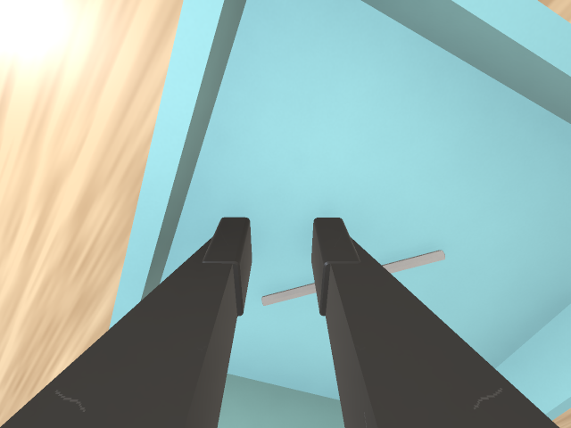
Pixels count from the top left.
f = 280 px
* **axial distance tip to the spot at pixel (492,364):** 0.5 cm
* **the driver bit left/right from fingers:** 4.2 cm to the right
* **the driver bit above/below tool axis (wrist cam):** 1.2 cm down
